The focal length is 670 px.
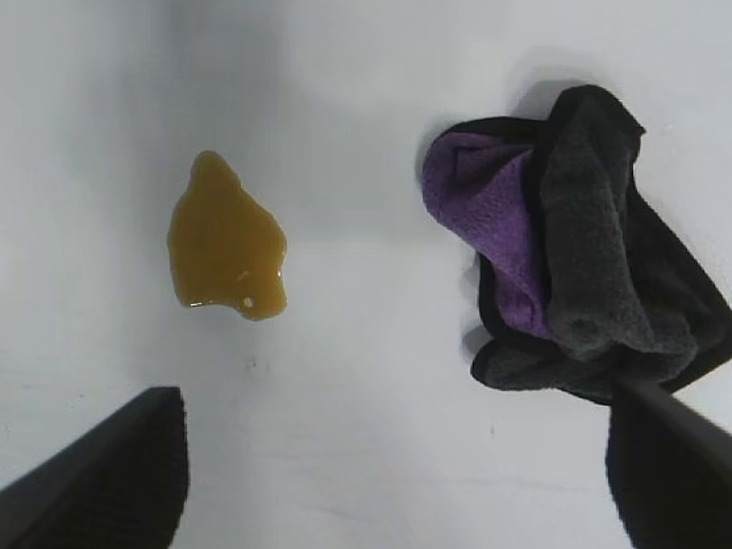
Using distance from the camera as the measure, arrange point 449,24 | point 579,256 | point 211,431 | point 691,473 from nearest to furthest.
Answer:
point 691,473 < point 579,256 < point 449,24 < point 211,431

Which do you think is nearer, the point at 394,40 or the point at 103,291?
the point at 394,40

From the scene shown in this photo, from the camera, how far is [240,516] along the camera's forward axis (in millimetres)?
338

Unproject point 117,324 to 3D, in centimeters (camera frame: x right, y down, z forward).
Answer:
(-12.2, 2.5, 33.9)

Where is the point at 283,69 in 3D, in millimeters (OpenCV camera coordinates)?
(-36, -89, 293)

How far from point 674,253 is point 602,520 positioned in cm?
11.8

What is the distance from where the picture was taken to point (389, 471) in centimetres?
31.1

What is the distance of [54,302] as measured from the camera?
0.347 meters

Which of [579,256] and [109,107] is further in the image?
[109,107]

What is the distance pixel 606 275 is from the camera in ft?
0.711

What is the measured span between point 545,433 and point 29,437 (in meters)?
0.270

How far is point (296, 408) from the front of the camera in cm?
31.8

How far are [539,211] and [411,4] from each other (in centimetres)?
10.3

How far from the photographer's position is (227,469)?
1.097 ft

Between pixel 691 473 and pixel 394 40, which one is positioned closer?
pixel 691 473

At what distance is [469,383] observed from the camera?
0.293m

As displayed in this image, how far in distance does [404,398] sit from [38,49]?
0.777ft

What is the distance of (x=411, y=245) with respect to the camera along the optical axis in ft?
0.952

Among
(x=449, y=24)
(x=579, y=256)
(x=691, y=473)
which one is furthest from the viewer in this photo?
(x=449, y=24)

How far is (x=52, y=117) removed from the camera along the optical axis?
1.076 feet

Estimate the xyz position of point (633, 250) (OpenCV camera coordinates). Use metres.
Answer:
(0.102, -0.009, 0.254)

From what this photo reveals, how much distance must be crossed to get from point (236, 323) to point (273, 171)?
0.241 ft

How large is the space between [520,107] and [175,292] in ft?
0.585
